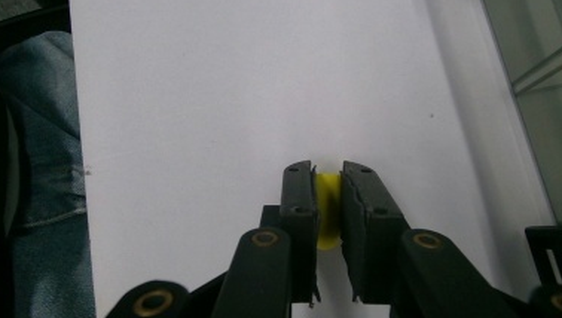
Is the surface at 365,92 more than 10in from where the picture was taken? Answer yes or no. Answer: no
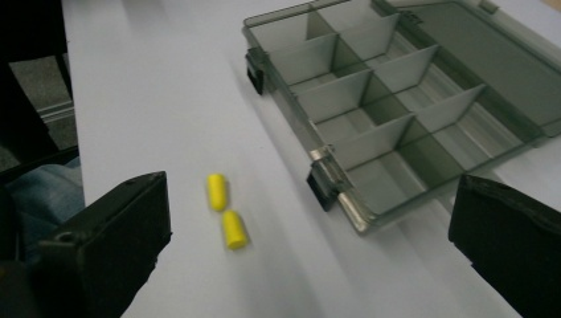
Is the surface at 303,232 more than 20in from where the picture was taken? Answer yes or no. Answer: no
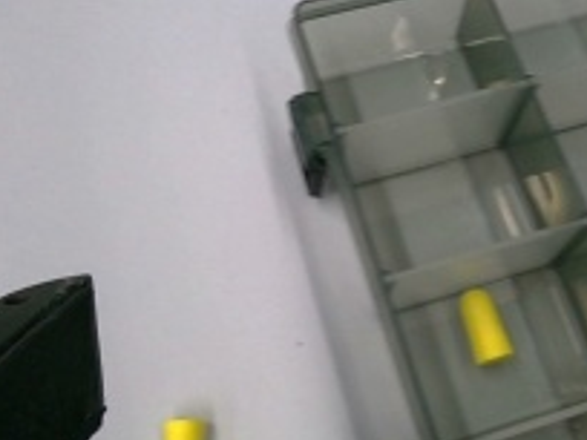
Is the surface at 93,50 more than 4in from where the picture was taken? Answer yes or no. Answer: yes
